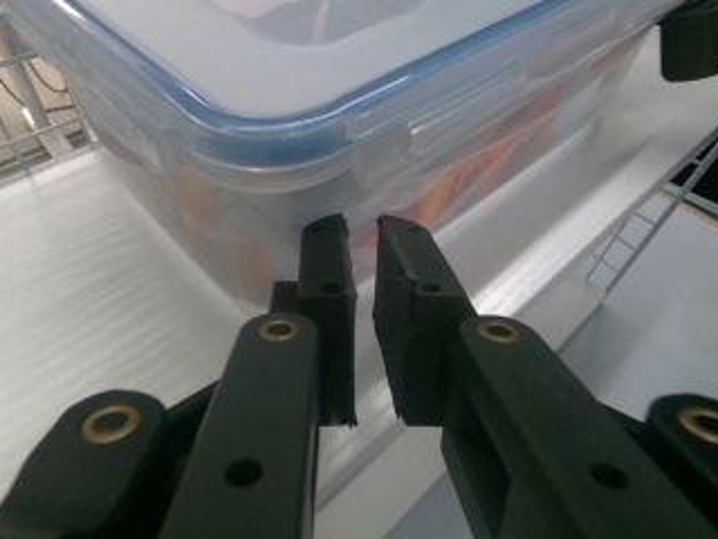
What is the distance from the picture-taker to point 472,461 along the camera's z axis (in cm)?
7.1

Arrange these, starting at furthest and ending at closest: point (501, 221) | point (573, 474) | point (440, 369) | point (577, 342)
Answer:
point (577, 342) > point (501, 221) > point (440, 369) > point (573, 474)

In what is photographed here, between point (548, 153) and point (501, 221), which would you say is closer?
point (501, 221)

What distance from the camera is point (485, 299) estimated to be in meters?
0.140

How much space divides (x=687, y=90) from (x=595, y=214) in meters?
0.117

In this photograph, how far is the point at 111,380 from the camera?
15.3cm

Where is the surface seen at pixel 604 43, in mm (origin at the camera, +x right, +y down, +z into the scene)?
(80, -74, 164)

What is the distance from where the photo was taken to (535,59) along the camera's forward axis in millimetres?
118

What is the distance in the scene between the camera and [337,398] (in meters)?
0.081

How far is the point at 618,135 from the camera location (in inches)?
8.23

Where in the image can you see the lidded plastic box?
(324, 102)

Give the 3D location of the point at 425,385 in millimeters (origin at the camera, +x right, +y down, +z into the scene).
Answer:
(11, 19, 80)

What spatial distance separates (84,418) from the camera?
0.054 metres

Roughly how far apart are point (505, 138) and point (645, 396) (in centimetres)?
28.9

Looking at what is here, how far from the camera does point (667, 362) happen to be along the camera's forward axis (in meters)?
0.377

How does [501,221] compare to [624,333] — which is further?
[624,333]

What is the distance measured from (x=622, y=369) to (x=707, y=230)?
0.668ft

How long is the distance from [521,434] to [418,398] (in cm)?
2.7
